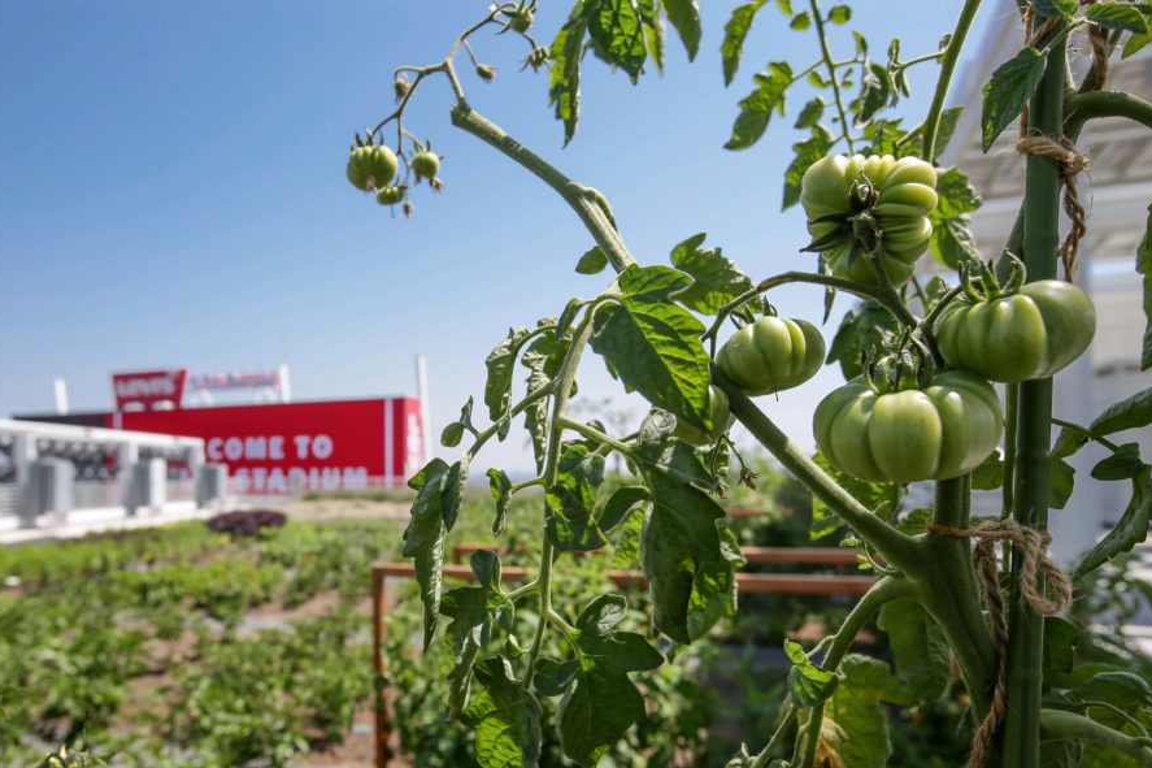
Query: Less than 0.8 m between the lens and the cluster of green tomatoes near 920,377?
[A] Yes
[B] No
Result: A
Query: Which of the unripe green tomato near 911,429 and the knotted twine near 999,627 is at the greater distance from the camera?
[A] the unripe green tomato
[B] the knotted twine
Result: B
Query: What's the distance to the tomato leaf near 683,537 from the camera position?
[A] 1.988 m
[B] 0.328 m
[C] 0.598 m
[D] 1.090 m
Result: B
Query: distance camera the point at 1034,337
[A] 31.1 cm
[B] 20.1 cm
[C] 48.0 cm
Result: A
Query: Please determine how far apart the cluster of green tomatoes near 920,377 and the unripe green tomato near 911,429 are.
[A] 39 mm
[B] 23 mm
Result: A
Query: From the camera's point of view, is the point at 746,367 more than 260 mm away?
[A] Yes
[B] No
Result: A
